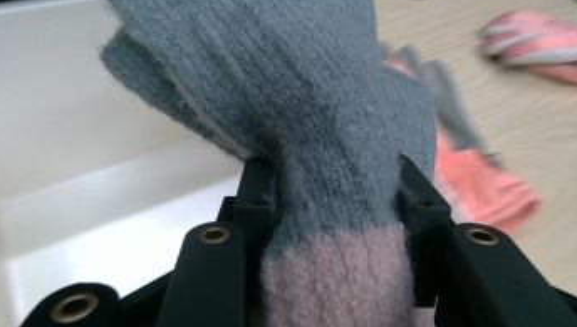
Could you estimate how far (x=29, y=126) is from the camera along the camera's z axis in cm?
23.0

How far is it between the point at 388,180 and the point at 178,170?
235 mm

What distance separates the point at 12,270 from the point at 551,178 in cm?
45.9

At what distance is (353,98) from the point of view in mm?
88

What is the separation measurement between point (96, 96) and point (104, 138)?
0.040 m

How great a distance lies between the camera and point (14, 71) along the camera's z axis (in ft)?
0.656

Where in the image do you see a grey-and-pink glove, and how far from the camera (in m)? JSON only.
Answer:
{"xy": [306, 121], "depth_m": 0.085}

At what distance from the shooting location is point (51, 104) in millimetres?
225

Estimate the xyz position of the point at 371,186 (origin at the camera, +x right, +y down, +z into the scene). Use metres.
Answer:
(0.019, 0.005, 0.083)

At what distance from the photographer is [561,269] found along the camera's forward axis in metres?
0.305

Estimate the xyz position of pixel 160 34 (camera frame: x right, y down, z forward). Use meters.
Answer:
(-0.030, -0.030, 0.084)

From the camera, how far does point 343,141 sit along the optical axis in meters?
0.084

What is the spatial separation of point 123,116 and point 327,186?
0.219 metres

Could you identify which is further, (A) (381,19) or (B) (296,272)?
(A) (381,19)

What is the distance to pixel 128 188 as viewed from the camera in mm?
280

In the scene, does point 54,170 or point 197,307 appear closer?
point 197,307

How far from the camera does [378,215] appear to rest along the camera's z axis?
0.271 ft

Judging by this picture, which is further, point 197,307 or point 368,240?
point 368,240
